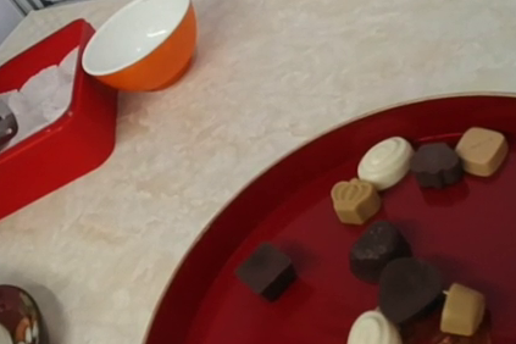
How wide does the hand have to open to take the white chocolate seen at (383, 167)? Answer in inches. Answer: about 1.3in
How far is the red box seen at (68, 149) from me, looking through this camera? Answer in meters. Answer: about 0.523m
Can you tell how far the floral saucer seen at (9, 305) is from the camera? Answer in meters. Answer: about 0.453m
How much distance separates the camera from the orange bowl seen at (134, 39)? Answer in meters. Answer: about 0.598m
